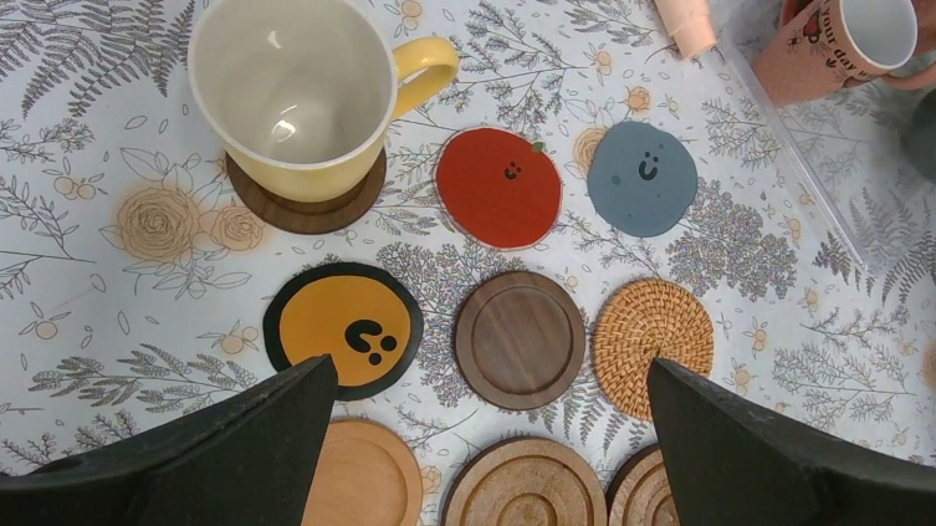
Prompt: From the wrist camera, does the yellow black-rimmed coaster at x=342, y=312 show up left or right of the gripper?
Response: left

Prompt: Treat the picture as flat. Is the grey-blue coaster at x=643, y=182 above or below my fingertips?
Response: above

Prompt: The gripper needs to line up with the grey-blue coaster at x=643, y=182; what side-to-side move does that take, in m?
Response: right 0.107 m

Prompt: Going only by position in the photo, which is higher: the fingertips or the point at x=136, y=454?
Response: the fingertips

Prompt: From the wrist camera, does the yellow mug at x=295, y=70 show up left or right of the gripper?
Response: left

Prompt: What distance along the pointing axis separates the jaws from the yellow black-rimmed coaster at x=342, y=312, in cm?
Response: 11.8 cm

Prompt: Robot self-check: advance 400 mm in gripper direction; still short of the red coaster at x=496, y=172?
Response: nope

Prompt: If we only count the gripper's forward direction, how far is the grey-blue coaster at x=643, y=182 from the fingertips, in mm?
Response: 233 mm

